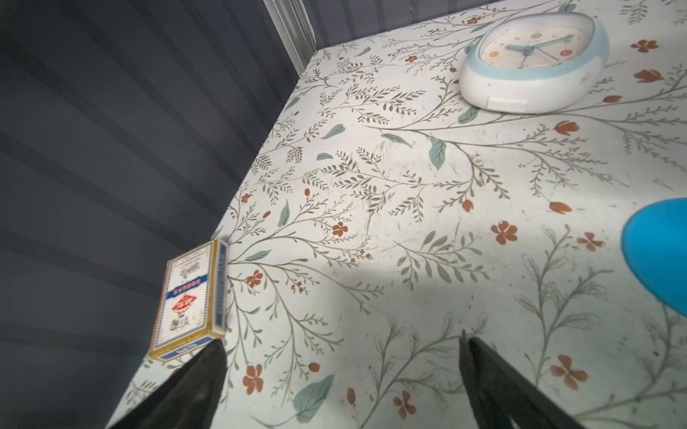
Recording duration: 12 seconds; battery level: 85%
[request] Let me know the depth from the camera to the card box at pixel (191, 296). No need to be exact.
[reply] 22 cm
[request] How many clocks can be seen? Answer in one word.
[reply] One
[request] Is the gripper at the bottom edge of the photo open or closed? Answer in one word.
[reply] Open
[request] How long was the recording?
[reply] The recording was 12 seconds long.
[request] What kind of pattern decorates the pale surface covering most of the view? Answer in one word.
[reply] Floral
